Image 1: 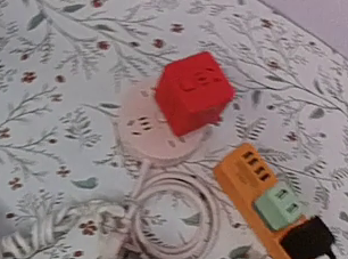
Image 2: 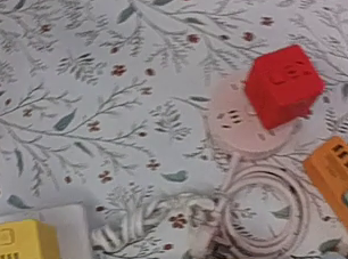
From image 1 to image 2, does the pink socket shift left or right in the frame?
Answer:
Right.
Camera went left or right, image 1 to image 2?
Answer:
Left.
